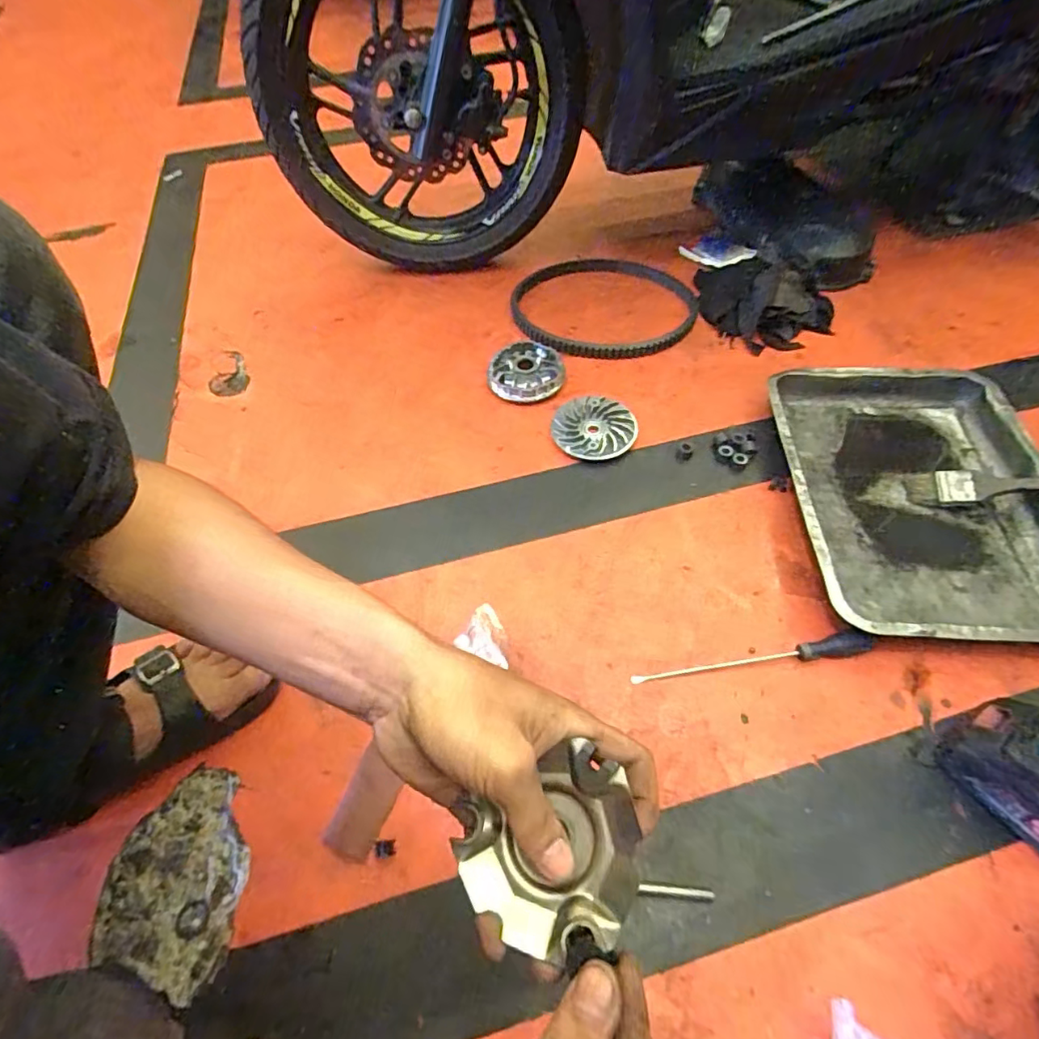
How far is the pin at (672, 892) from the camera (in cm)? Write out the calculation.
Endpoints: (638, 888), (715, 896)
Real size ≈ 6.3 cm
Size in the image = √((715 - 638)² + (896 - 888)²) = 77 px
Focal length ≈ 550 px
Distance from the camera = focal length × real size / size in the image = 550 × 6.3 / 77 = 45.0 cm
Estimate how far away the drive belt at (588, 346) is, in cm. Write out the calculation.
Endpoints: (509, 303), (699, 315)
Real size ≈ 30.7 cm
Size in the image = √((699 - 509)² + (315 - 303)²) = 190 px
Distance from the camera = focal length × real size / size in the image = 550 × 30.7 / 190 = 88.9 cm
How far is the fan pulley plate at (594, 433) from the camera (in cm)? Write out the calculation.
Endpoints: (550, 429), (638, 429)
Real size ≈ 11.9 cm
Size in the image = 638 - 550 = 88 px
Distance from the camera = focal length × real size / size in the image = 550 × 11.9 / 88 = 74.4 cm
